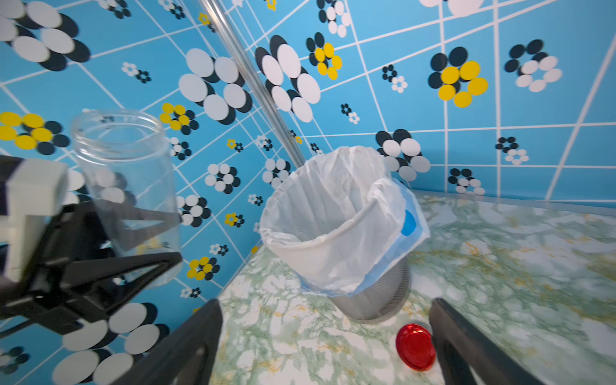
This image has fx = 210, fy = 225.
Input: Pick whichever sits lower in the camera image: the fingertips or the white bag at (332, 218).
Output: the fingertips
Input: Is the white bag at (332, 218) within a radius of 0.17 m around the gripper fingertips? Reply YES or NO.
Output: NO
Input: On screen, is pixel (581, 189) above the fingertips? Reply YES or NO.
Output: YES
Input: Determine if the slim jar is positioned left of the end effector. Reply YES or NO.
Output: YES
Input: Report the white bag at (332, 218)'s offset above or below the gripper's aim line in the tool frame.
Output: 0.190 m down
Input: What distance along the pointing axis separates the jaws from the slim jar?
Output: 0.087 m
